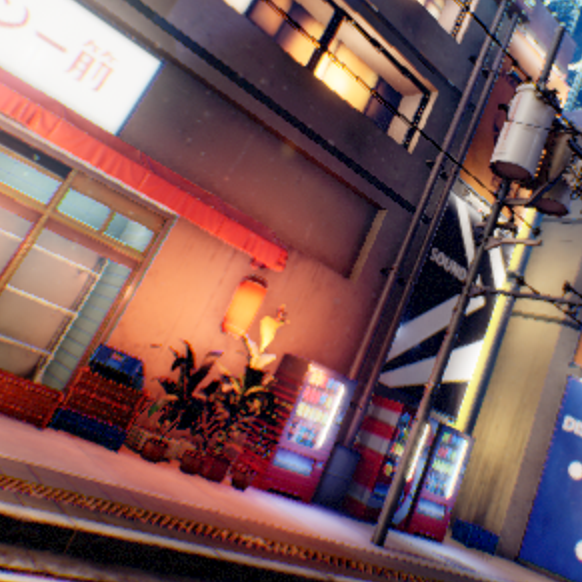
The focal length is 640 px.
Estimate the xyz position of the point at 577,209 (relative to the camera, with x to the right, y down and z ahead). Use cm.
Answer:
(832, -233, 1741)

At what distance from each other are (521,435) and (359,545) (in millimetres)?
8086

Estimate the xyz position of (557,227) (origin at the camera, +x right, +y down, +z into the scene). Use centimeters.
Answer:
(781, -183, 1776)

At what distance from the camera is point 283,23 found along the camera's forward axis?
12.3 m

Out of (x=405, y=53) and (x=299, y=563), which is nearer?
(x=299, y=563)

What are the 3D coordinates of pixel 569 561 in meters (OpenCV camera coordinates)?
(6.51, 6.15, 15.28)

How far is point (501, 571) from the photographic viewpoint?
42.7 ft

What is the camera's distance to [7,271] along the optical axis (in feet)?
32.2

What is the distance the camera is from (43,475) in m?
6.95

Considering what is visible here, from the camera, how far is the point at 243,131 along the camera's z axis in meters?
11.4

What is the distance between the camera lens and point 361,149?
1239cm

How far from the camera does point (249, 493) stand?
10451mm

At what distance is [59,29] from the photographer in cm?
961

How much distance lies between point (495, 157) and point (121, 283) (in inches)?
255

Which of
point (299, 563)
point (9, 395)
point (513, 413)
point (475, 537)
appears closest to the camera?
point (299, 563)

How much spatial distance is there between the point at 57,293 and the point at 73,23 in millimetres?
4482

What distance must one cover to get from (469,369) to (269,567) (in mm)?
8710

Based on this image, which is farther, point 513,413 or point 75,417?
point 513,413

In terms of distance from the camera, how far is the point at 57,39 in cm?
962

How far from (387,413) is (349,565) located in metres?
4.79

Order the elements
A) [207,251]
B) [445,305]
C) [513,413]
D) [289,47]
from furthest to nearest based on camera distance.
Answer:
[513,413] → [445,305] → [289,47] → [207,251]

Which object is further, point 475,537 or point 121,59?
point 475,537

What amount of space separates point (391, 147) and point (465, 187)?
7.81ft
